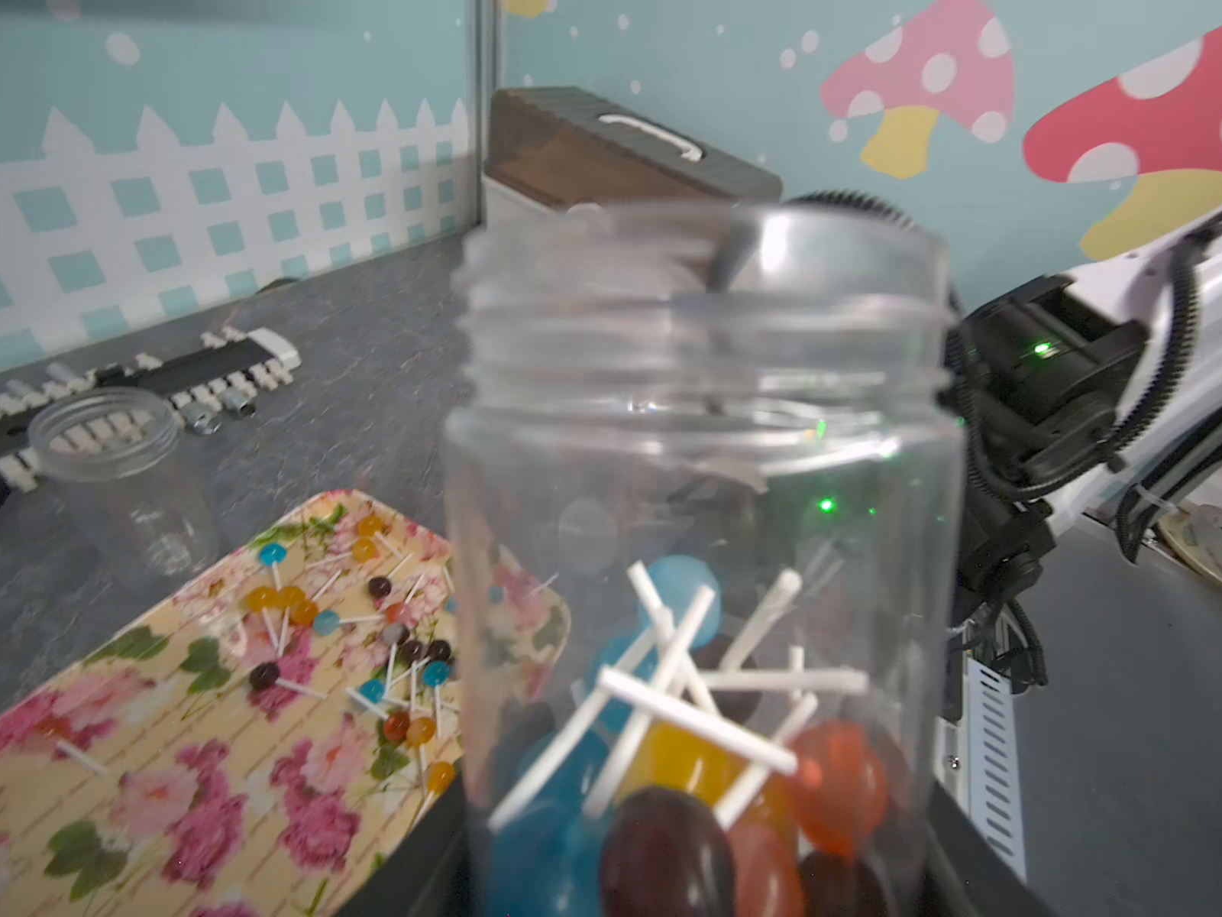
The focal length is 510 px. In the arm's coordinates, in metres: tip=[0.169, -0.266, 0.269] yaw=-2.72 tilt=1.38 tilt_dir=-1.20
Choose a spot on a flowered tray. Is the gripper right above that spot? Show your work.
Flowered tray: at (250, 804)
Spot straight below the gripper: below the image
Offset right in the image ≈ -0.166 m
Offset up in the image ≈ 0.053 m
Image right, in the arm's axes = (cos(yaw), sin(yaw)) = (cos(-2.72), sin(-2.72)) = (-0.912, -0.409)
Image up, in the arm's axes = (-sin(yaw), cos(yaw)) = (0.409, -0.912)
Move = offset right * image right + offset up * image up = -0.166 * (-0.912, -0.409) + 0.053 * (0.409, -0.912) = (0.173, 0.020) m
Goal = tip + move = (0.169, -0.266) + (0.173, 0.020) = (0.342, -0.246) m
Length of the move = sqrt(0.173^2 + 0.020^2) = 0.174 m
Lined up (within 0.02 m)? 0.174 >= 0.02, so no
